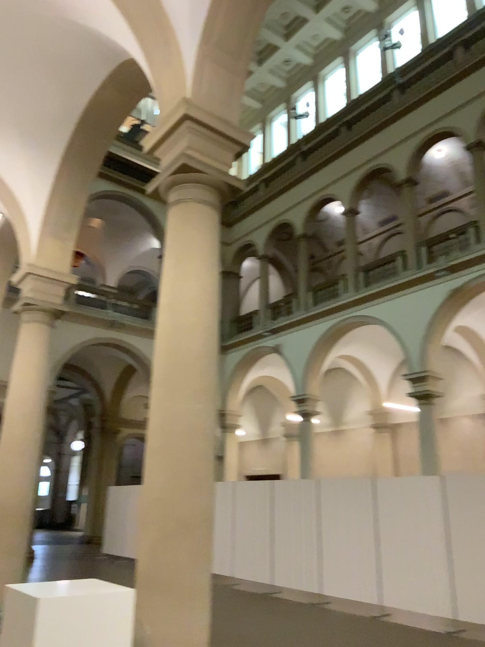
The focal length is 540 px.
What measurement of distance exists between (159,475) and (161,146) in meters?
2.85

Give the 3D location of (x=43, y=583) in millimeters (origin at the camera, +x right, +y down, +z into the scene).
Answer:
(-1200, 1568, 3240)

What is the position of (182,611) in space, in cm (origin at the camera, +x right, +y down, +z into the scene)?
(-41, 191, 358)

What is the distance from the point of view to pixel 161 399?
3.97 meters

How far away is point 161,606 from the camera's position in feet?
11.6

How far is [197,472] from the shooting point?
384 centimetres

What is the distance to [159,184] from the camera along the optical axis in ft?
15.4

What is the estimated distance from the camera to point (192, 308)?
4238mm

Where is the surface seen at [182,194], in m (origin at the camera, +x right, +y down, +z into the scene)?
(-0.52, -1.07, 4.55)

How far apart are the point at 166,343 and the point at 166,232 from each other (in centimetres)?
98

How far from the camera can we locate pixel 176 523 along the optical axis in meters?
3.70

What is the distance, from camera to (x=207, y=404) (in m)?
4.08

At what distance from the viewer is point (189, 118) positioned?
4.78 m

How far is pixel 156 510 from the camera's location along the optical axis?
370cm
